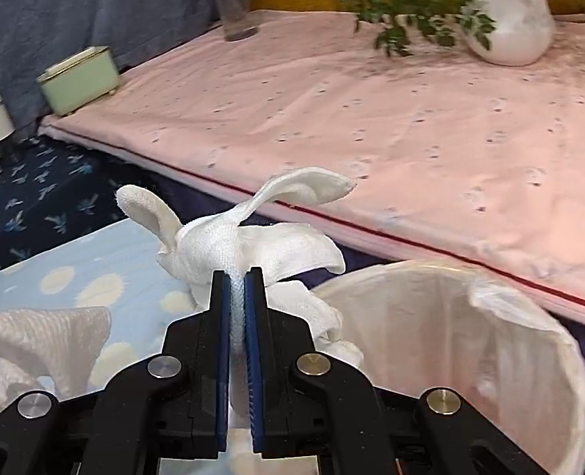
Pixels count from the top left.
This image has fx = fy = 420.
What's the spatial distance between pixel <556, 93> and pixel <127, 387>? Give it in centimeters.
58.5cm
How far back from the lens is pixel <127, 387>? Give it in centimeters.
7.2cm.
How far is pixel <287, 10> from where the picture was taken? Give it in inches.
Somewhere near 43.3in.
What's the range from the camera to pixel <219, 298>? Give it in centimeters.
10.9cm or so.
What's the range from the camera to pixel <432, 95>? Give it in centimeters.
52.4cm from the camera.
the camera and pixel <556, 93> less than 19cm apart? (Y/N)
N
